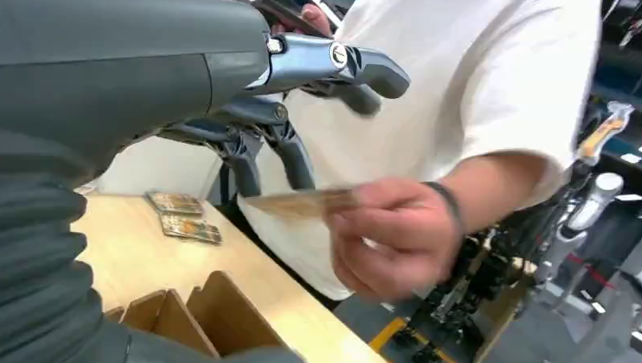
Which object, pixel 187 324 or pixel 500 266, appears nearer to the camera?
pixel 187 324

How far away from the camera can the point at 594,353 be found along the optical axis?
2449 mm

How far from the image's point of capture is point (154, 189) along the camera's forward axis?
56.2 centimetres

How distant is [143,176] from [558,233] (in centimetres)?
170.0

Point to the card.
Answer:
(305, 203)

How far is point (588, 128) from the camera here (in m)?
1.613

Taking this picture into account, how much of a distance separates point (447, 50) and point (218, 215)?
45.6cm

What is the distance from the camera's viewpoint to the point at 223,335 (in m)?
0.229

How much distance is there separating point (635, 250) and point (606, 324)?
2809 millimetres

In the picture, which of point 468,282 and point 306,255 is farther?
point 468,282

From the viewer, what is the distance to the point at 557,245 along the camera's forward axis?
153.2cm

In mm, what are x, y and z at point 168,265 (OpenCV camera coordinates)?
(-194, 106, 430)

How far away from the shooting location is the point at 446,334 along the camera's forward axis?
1.911 meters

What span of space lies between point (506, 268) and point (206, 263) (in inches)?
66.55

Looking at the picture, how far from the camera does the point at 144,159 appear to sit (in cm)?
52.3

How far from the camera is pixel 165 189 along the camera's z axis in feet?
1.896

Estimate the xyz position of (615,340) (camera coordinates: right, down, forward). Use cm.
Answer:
(209.0, 113.0, 241.0)

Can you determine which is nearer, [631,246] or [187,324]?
[187,324]
